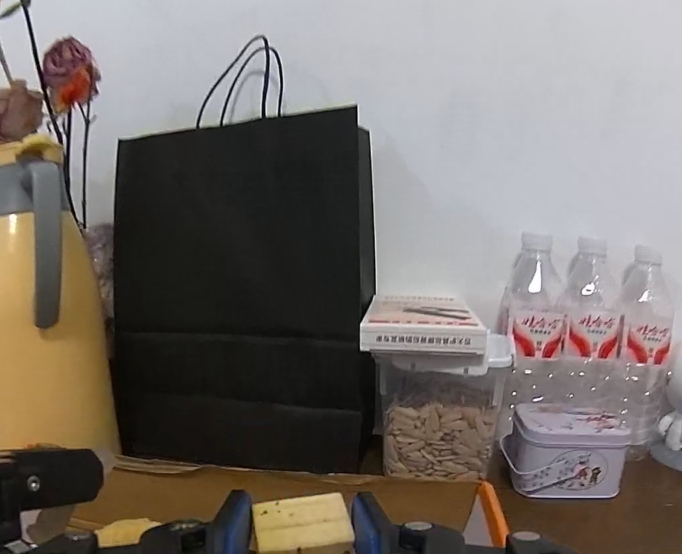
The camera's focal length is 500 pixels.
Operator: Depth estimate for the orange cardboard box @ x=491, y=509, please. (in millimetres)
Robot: 240
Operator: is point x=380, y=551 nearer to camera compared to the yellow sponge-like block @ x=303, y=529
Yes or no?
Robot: Yes
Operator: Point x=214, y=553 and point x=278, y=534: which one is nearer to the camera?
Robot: point x=214, y=553
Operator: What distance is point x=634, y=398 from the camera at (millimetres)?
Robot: 435
